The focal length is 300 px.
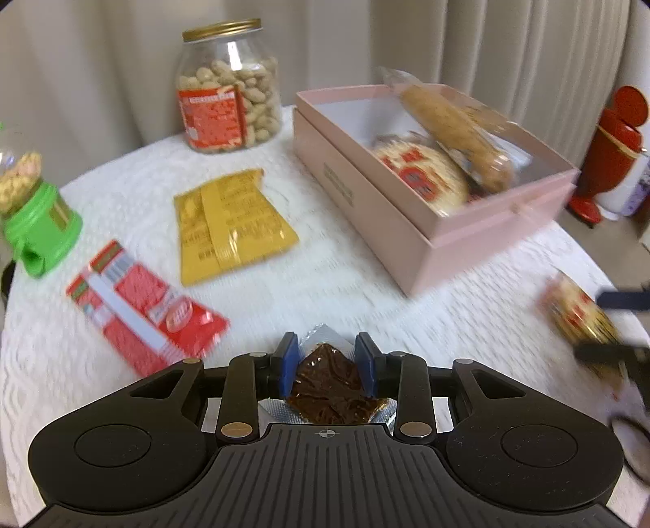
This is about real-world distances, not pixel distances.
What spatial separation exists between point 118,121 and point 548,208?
49.4 cm

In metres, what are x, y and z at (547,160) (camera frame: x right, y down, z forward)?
(0.211, -0.104, 0.223)

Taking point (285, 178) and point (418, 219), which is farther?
point (285, 178)

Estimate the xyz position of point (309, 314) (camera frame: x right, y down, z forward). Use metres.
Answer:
(-0.010, 0.027, 0.182)

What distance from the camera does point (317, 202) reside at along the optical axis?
24.9 centimetres

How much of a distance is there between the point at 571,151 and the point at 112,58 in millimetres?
1185

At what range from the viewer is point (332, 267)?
0.675 feet

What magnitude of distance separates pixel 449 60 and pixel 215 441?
1.679 ft

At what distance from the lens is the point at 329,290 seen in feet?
0.637

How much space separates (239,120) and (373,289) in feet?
0.716

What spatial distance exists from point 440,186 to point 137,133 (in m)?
0.387

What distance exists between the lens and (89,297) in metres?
0.173

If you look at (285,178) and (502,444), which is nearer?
(502,444)

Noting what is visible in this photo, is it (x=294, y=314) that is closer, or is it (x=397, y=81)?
(x=294, y=314)

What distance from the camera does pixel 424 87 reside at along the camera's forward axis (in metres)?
0.237

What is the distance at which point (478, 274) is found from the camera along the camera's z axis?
0.202m

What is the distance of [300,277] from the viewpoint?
200 mm

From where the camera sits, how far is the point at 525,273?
20.4 cm

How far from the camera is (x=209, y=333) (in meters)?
0.166

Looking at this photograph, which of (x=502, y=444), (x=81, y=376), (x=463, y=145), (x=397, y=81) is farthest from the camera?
(x=397, y=81)

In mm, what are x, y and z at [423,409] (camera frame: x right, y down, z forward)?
(24, 35, 69)

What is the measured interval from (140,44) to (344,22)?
270mm

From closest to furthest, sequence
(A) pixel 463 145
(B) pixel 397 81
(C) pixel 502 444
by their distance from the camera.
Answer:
1. (C) pixel 502 444
2. (A) pixel 463 145
3. (B) pixel 397 81
